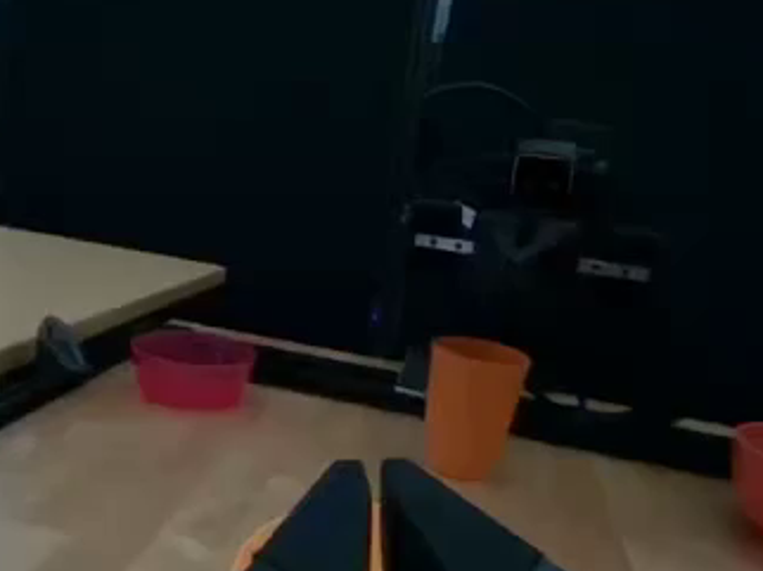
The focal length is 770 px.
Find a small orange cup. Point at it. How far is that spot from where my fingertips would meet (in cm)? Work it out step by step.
Where the fingertips would meet: pixel (368, 496), depth ≈ 11.0 cm
Small orange cup: pixel (477, 368), depth ≈ 59.2 cm
Ahead = object depth - fingertip depth = 59.2 - 11.0 = 48.2 cm
Right of the fingertips ≈ 12.9 cm
Down from the fingertips ≈ -1.5 cm
Distance = sqrt(ahead^2 + right^2 + down^2) = sqrt(48.2^2 + 12.9^2 + (-1.5)^2) = 49.9 cm
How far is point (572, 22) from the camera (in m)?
1.180
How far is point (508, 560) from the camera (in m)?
0.074
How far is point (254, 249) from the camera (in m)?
1.337
